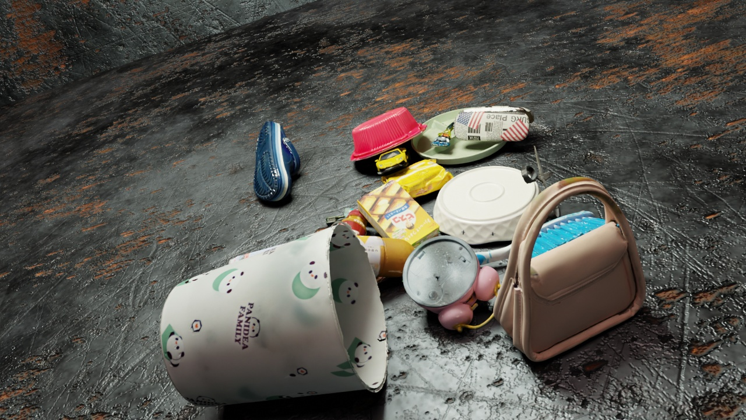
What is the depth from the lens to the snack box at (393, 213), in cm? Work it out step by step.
Edge pixels: (372, 190), (421, 242)
True span across the line of sight ~ 13.0 cm
Apparent span = sqrt((421 - 372)**2 + (242 - 190)**2) = 71 px
Focal length ~ 530 px
Depth = focal length * true span / apparent span = 530 * 13.0 / 71 = 97.0 cm
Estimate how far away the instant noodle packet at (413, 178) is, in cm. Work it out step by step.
Edge pixels: (381, 179), (453, 176)
True span across the line of sight ~ 14.6 cm
Apparent span = sqrt((453 - 381)**2 + (179 - 176)**2) = 72 px
Depth = focal length * true span / apparent span = 530 * 14.6 / 72 = 107.5 cm
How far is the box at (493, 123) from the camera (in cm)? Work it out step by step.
Edge pixels: (454, 122), (531, 122)
True span across the line of sight ~ 16.5 cm
Apparent span = 531 - 454 = 77 px
Depth = focal length * true span / apparent span = 530 * 16.5 / 77 = 113.6 cm
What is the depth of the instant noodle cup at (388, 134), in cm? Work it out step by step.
Edge pixels: (350, 159), (426, 125)
True span across the line of sight ~ 18.8 cm
Apparent span = sqrt((426 - 350)**2 + (159 - 125)**2) = 83 px
Depth = focal length * true span / apparent span = 530 * 18.8 / 83 = 120.0 cm
